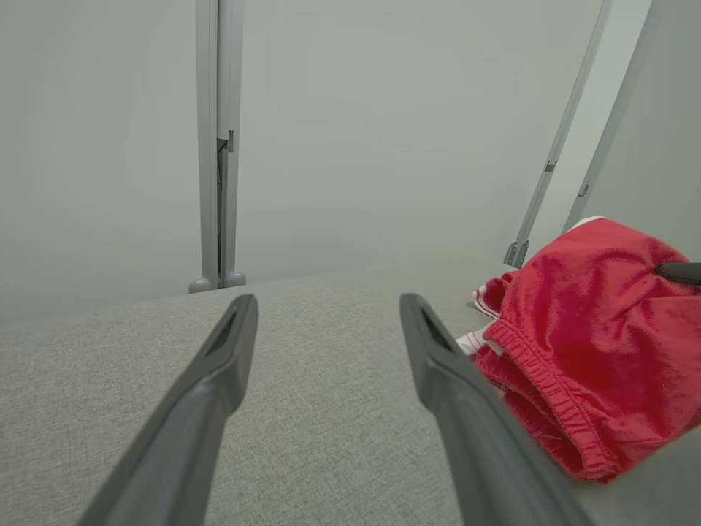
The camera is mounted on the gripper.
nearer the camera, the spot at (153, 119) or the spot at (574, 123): spot at (153, 119)
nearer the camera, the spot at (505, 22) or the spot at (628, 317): spot at (628, 317)
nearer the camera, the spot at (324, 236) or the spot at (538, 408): spot at (538, 408)
